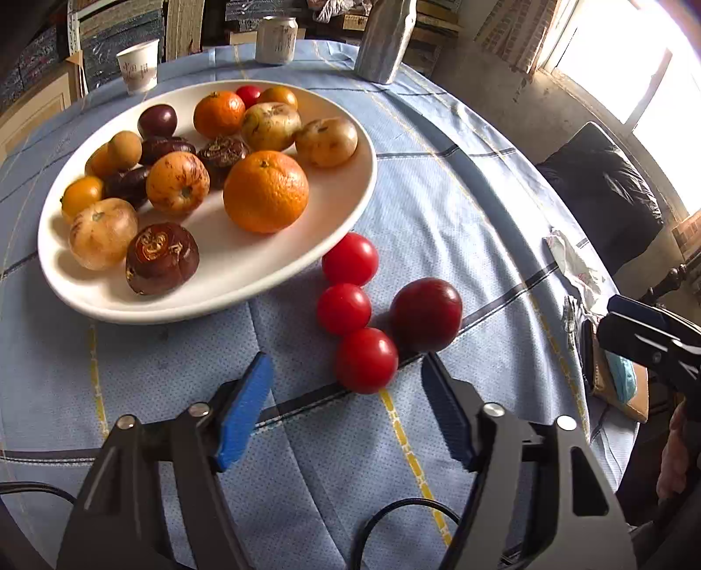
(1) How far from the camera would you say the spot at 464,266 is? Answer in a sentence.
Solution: It's 184 millimeters away.
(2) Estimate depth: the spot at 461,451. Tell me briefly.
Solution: Roughly 65 millimeters from the viewpoint.
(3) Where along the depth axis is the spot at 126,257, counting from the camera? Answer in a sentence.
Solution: I'd say 102 millimeters.
